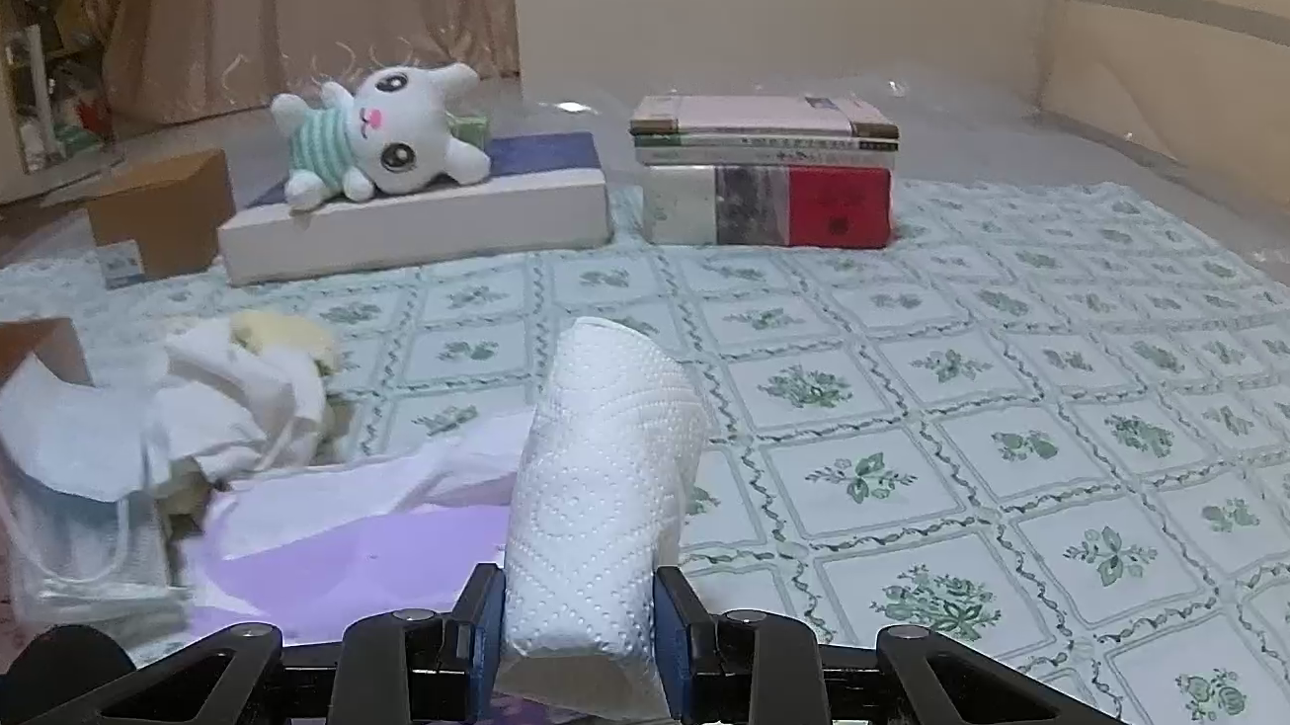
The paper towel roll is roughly 3.5 cm across.
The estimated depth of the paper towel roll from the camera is 15.0 cm.
